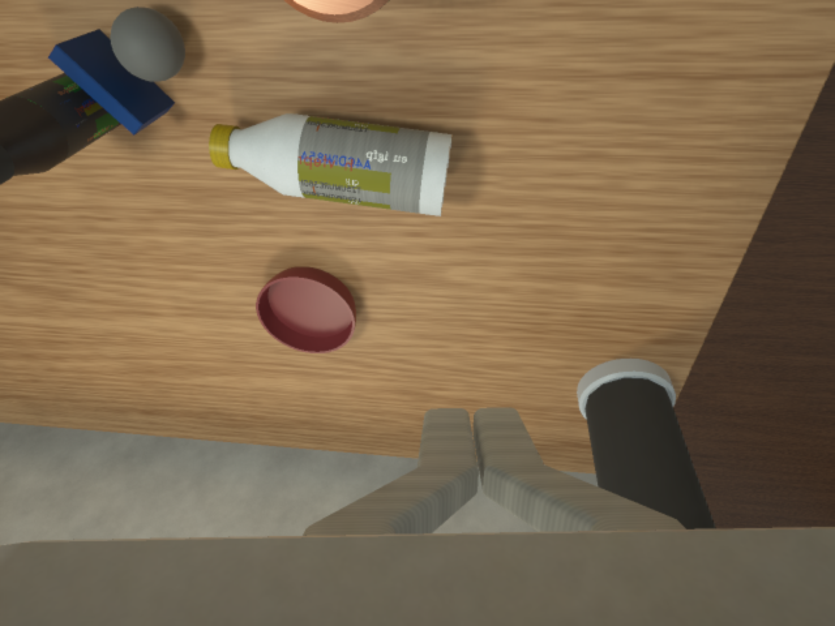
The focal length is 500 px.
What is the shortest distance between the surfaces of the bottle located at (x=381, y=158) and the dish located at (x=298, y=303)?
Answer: ~86 millimeters.
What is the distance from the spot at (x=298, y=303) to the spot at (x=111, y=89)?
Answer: ~222 millimeters.
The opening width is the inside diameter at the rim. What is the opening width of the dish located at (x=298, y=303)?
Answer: ~89 millimeters.
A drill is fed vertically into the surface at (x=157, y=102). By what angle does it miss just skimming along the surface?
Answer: ~0°.
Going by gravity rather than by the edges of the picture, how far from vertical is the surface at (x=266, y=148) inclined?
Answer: ~51°.
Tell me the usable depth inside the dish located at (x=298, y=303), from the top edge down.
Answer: ~18 millimeters.
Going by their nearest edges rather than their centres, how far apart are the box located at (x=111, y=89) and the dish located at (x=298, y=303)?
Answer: ~150 millimeters.
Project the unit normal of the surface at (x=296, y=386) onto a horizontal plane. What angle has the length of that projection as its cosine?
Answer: ~90°.
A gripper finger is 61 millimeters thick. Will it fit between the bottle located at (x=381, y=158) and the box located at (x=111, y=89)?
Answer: Nope.
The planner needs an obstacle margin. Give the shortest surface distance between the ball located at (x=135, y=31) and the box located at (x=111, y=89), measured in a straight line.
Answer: ~11 millimeters.
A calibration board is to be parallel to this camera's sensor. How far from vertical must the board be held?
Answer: ~49°.
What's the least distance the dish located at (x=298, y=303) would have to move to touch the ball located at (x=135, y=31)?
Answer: ~169 millimeters.
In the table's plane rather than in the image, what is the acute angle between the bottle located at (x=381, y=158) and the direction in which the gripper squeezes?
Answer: ~5°.
